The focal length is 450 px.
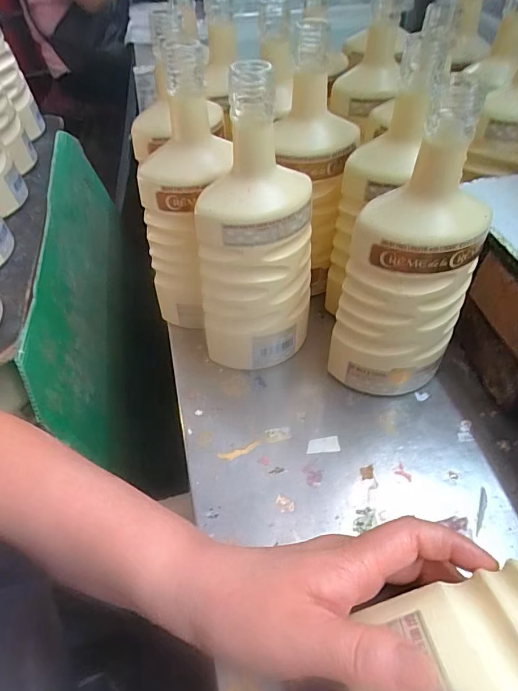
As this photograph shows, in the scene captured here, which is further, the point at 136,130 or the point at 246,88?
the point at 136,130

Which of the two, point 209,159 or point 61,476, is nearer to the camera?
point 61,476

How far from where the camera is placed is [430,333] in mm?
362

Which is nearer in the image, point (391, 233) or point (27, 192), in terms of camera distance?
point (391, 233)

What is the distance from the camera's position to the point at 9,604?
20.6 centimetres

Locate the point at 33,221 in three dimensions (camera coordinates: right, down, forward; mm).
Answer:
(-306, -168, 606)

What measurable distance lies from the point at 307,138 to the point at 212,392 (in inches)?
9.63

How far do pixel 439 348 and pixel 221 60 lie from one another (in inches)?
15.25

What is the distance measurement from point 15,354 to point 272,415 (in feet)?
0.895

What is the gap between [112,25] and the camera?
948mm

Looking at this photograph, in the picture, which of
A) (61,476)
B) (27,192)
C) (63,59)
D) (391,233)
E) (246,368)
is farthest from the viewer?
(63,59)

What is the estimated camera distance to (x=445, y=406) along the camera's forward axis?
0.413m

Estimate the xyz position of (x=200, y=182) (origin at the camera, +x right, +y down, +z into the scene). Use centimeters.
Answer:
(-4.7, -13.1, 35.7)

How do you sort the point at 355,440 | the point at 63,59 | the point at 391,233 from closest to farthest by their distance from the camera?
1. the point at 391,233
2. the point at 355,440
3. the point at 63,59

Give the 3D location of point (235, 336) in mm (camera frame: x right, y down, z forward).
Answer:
(-21, -8, 412)

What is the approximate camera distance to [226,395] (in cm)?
43.0

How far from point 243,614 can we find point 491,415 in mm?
302

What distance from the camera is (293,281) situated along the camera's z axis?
0.381 m

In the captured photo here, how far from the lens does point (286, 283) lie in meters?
0.378

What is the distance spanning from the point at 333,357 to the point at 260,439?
0.101m

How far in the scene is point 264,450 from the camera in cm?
38.9

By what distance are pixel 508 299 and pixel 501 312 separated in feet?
0.047

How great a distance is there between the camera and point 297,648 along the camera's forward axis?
0.620 feet
